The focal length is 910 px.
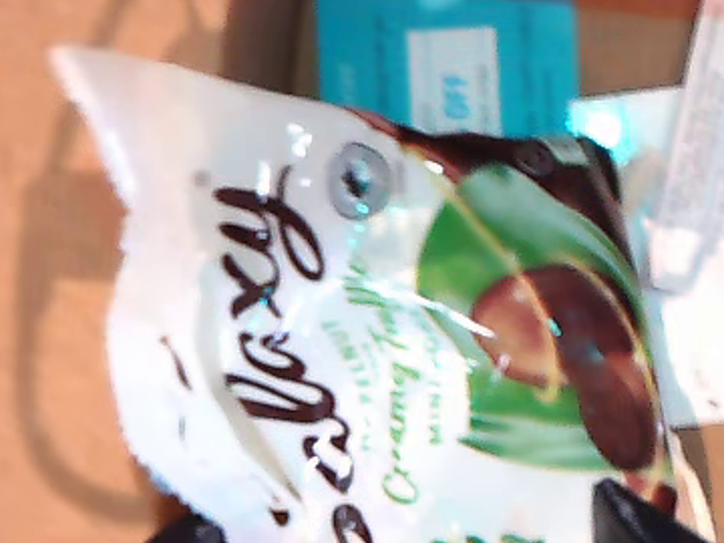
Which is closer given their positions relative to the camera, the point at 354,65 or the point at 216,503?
the point at 216,503

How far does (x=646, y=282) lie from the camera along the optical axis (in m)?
0.215

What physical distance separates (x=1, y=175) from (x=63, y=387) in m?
0.038

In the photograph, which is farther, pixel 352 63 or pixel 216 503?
pixel 352 63

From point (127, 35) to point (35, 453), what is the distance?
7.4cm

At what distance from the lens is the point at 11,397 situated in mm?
158

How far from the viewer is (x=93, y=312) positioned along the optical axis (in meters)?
0.160

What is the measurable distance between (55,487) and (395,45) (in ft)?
0.424

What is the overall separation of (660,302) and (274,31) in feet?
0.356

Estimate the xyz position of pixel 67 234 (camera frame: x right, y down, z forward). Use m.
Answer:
(-0.051, -0.006, 0.160)

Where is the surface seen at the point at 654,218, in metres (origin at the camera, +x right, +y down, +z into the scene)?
(0.070, -0.013, 0.218)

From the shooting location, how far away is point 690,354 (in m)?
0.213

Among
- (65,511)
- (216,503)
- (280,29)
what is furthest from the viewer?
(280,29)

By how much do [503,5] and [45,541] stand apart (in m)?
0.159

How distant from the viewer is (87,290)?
6.29 inches

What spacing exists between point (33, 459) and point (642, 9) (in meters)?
0.173

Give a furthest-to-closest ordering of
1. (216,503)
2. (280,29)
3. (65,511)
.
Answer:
(280,29)
(65,511)
(216,503)

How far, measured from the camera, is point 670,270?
0.216 m

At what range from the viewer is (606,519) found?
0.392 feet

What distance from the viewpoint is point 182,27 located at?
0.530 feet

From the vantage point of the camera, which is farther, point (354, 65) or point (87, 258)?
point (354, 65)

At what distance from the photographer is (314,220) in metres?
0.148

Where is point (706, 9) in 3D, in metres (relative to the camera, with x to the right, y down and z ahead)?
(0.085, -0.064, 0.225)
